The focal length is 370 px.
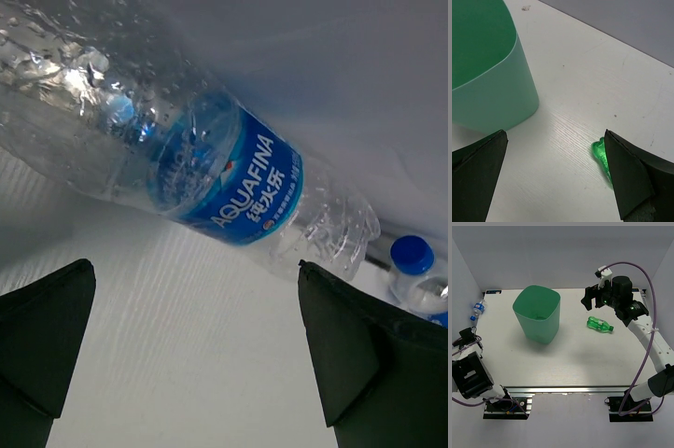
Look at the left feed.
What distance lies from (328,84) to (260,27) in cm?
3.2

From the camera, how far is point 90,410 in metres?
0.194

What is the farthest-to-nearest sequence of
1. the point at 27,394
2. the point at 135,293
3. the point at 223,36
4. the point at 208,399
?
the point at 208,399
the point at 135,293
the point at 223,36
the point at 27,394

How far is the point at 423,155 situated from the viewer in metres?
0.157

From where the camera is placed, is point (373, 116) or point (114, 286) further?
point (114, 286)

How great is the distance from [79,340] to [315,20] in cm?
12.7

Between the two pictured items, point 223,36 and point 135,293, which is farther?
point 135,293

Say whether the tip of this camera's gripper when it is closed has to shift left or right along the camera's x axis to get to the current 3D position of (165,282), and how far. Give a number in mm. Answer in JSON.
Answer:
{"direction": "left", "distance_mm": 20}

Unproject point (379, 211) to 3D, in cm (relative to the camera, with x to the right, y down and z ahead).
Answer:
(11.9, -1.0, 28.7)

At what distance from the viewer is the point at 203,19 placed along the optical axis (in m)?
0.111

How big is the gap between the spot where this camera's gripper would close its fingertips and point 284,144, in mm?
63

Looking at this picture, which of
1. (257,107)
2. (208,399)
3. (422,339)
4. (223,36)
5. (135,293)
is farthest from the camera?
(208,399)

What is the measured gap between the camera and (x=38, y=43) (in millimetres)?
109

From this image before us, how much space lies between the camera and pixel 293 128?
17.1 centimetres

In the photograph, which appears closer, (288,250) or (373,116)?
(373,116)

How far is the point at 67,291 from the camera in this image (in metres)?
0.119

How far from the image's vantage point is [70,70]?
0.367 feet

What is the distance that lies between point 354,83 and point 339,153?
0.068 meters

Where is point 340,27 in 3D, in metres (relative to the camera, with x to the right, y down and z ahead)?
(0.030, -0.050, 0.095)

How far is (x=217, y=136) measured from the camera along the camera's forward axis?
0.126m

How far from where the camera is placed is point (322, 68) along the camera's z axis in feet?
0.378

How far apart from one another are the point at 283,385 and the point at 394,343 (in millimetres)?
259

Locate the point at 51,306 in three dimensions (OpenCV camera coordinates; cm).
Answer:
(-5.2, 2.5, 10.8)

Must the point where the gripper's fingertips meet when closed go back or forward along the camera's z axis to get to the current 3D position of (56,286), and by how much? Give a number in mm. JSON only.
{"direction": "back", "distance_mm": 38}

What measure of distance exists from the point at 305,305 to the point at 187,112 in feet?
0.267

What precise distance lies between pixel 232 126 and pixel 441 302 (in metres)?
0.296

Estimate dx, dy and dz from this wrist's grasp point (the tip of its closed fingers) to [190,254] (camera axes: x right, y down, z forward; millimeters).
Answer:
(-7, -1, 58)
